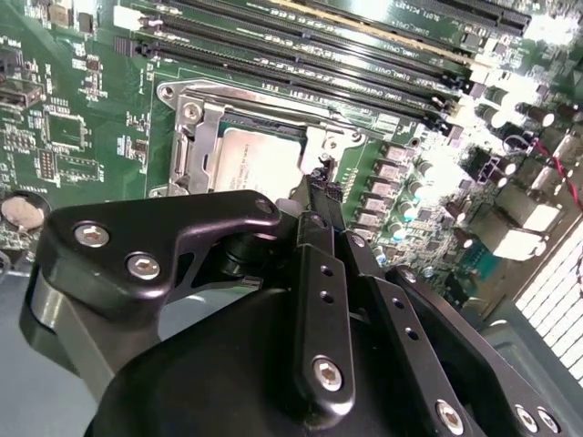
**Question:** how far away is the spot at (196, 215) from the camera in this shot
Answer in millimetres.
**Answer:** Roughly 93 mm from the viewpoint.

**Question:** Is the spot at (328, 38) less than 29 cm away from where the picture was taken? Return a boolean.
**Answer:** True

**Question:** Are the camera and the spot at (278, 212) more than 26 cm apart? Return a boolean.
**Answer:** False

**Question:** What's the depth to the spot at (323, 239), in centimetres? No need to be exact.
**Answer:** It's about 11 cm away.

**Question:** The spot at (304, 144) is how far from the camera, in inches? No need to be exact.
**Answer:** Close to 7 in.

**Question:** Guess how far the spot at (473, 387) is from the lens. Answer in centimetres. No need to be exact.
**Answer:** Close to 9 cm.

